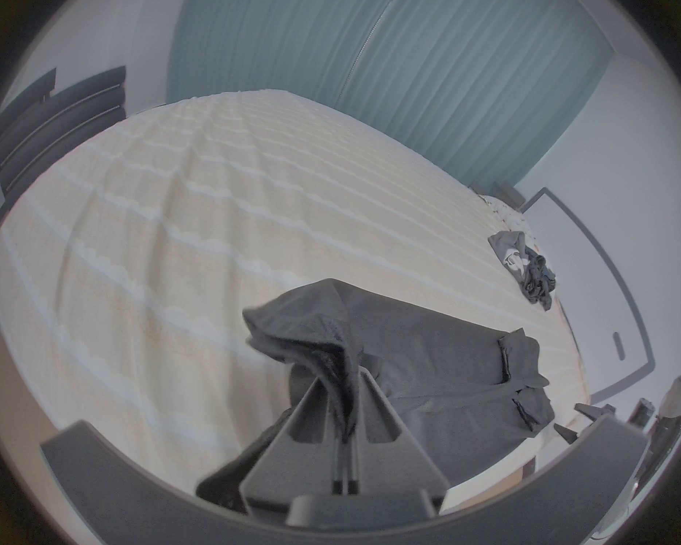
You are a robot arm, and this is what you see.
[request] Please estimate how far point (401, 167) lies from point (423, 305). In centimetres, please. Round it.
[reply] 57 centimetres
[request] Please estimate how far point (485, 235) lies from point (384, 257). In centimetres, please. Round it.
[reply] 63 centimetres
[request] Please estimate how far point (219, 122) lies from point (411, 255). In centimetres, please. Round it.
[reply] 51 centimetres
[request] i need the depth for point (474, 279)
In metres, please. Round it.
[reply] 0.36 metres
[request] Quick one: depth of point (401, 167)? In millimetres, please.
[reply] 606 millimetres
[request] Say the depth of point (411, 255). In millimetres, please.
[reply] 298 millimetres
